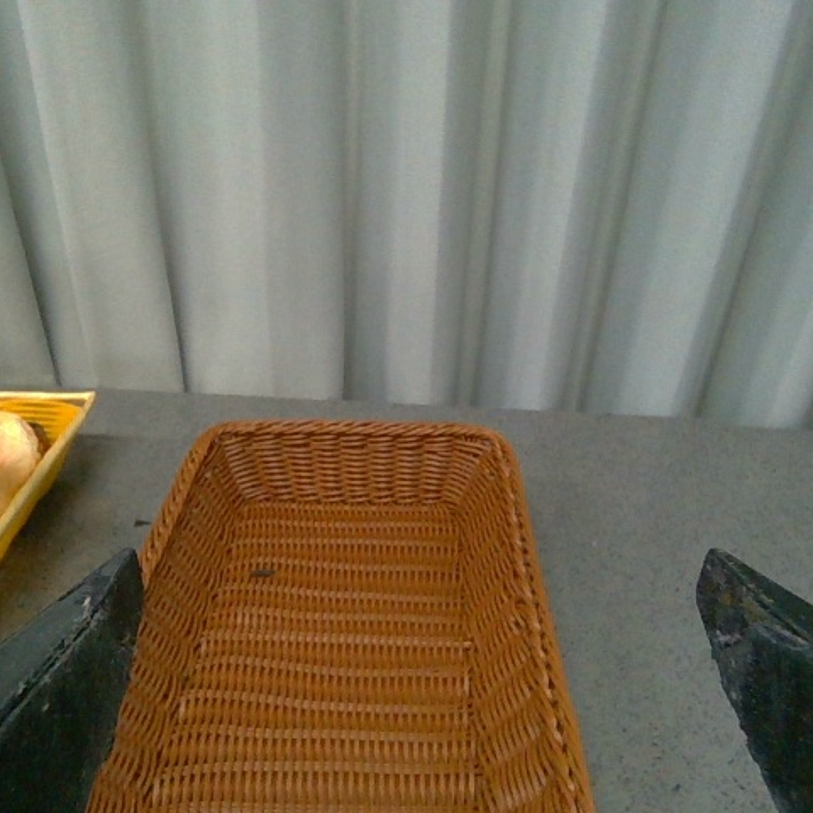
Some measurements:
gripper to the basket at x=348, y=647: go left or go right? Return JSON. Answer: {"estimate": "left"}
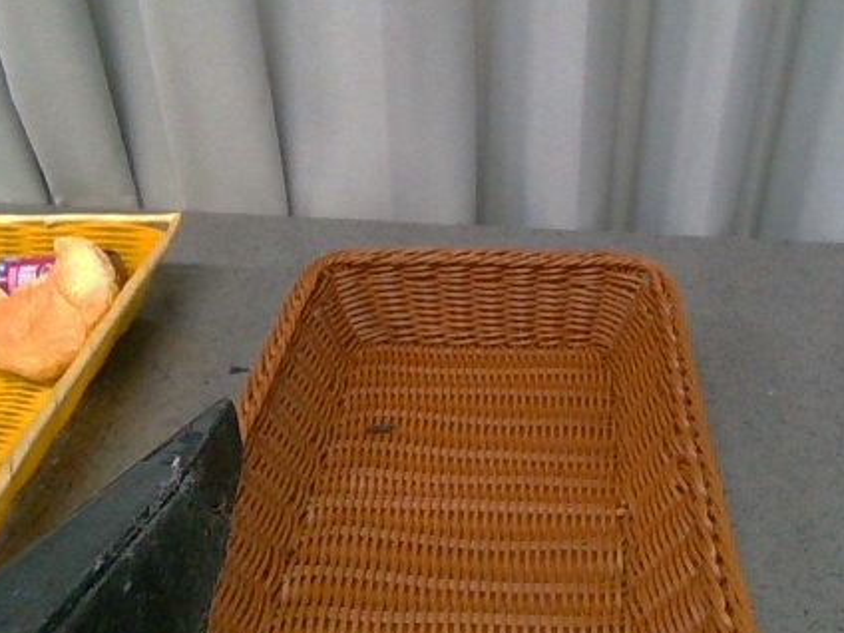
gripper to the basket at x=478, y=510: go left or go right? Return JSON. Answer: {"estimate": "left"}
